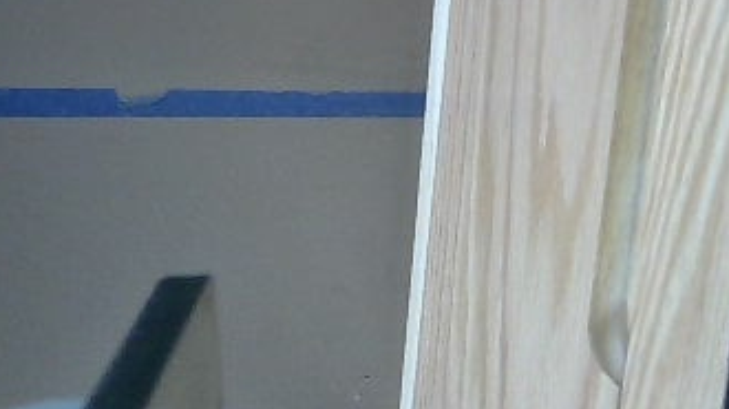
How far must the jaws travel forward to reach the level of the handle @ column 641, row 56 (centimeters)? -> Around 9.0 cm
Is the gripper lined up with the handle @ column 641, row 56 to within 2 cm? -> No
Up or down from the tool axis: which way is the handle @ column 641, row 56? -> Up
